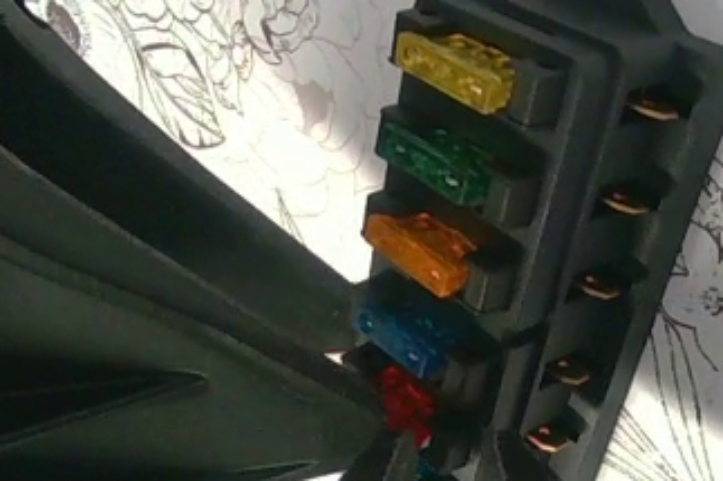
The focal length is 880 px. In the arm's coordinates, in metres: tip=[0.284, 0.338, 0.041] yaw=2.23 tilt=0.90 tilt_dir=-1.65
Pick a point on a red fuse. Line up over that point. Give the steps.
Red fuse: pixel (408, 403)
Where the gripper would land: (437, 441)
Error right in the picture ≈ -0.005 m
Error up in the picture ≈ 0.006 m
Picture right, in the arm's axes = (cos(yaw), sin(yaw)) = (cos(2.23), sin(2.23)) = (-0.612, 0.790)
Picture up, in the arm's axes = (-sin(yaw), cos(yaw)) = (-0.790, -0.612)
Move = error right · picture right + error up · picture up = -0.005 · (-0.612, 0.790) + 0.006 · (-0.790, -0.612) = (-0.002, -0.008) m
Target = tip + move = (0.284, 0.338) + (-0.002, -0.008) = (0.282, 0.330) m
Distance to move = √((-0.002)² + (-0.008)²) = 0.008 m
Lined up before moving (within 0.02 m)? 0.008 < 0.02, so yes
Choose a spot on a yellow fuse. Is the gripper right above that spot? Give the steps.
Yellow fuse: pixel (457, 65)
Where the gripper would land: (437, 441)
Error right in the picture ≈ 0.010 m
Error up in the picture ≈ 0.062 m
Picture right, in the arm's axes = (cos(yaw), sin(yaw)) = (cos(2.23), sin(2.23)) = (-0.612, 0.790)
Picture up, in the arm's axes = (-sin(yaw), cos(yaw)) = (-0.790, -0.612)
Move = error right · picture right + error up · picture up = 0.010 · (-0.612, 0.790) + 0.062 · (-0.790, -0.612) = (-0.055, -0.030) m
Target = tip + move = (0.284, 0.338) + (-0.055, -0.030) = (0.229, 0.308) m
Distance to move = √((-0.055)² + (-0.030)²) = 0.063 m
Lined up (within 0.02 m)? 0.063 ≥ 0.02, so no
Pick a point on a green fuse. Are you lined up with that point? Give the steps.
Green fuse: pixel (453, 166)
Where the gripper would land: (437, 441)
Error right in the picture ≈ 0.008 m
Error up in the picture ≈ 0.048 m
Picture right, in the arm's axes = (cos(yaw), sin(yaw)) = (cos(2.23), sin(2.23)) = (-0.612, 0.790)
Picture up, in the arm's axes = (-sin(yaw), cos(yaw)) = (-0.790, -0.612)
Move = error right · picture right + error up · picture up = 0.008 · (-0.612, 0.790) + 0.048 · (-0.790, -0.612) = (-0.043, -0.023) m
Target = tip + move = (0.284, 0.338) + (-0.043, -0.023) = (0.241, 0.315) m
Distance to move = √((-0.043)² + (-0.023)²) = 0.049 m
Lined up (within 0.02 m)? 0.049 ≥ 0.02, so no
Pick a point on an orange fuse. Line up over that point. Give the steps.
Orange fuse: pixel (421, 247)
Where the gripper would land: (437, 441)
Error right in the picture ≈ 0.002 m
Error up in the picture ≈ 0.035 m
Picture right, in the arm's axes = (cos(yaw), sin(yaw)) = (cos(2.23), sin(2.23)) = (-0.612, 0.790)
Picture up, in the arm's axes = (-sin(yaw), cos(yaw)) = (-0.790, -0.612)
Move = error right · picture right + error up · picture up = 0.002 · (-0.612, 0.790) + 0.035 · (-0.790, -0.612) = (-0.029, -0.020) m
Target = tip + move = (0.284, 0.338) + (-0.029, -0.020) = (0.255, 0.318) m
Distance to move = √((-0.029)² + (-0.020)²) = 0.035 m
Lined up before moving (within 0.02 m)? 0.035 ≥ 0.02, so no
